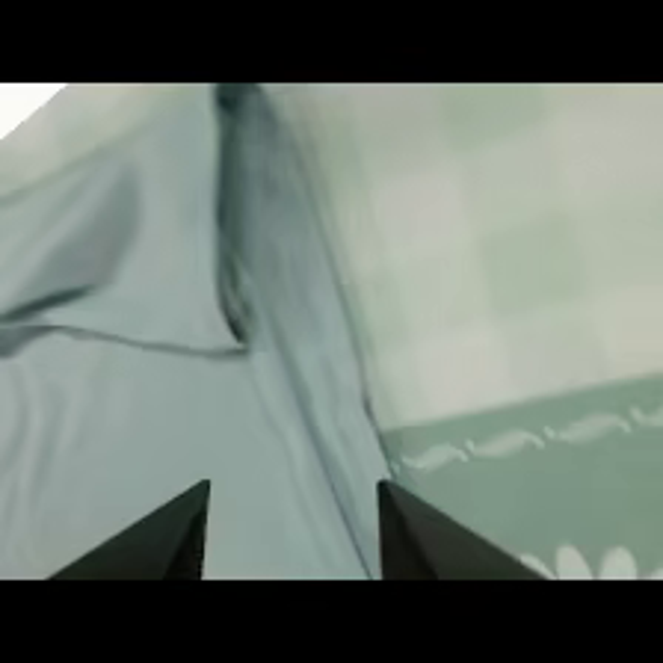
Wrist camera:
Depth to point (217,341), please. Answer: 40.0 centimeters
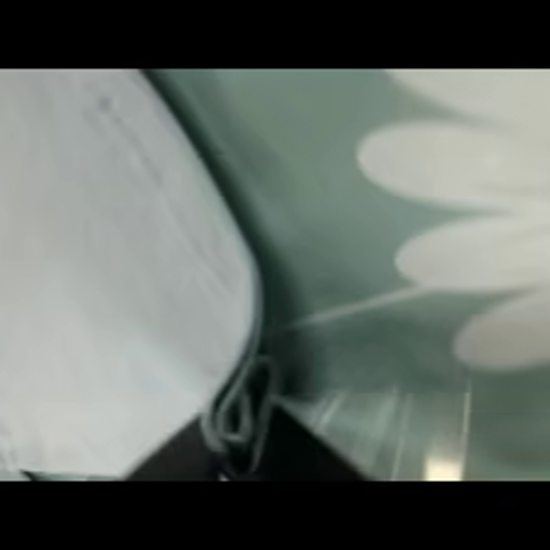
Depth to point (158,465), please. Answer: 13.7 centimeters
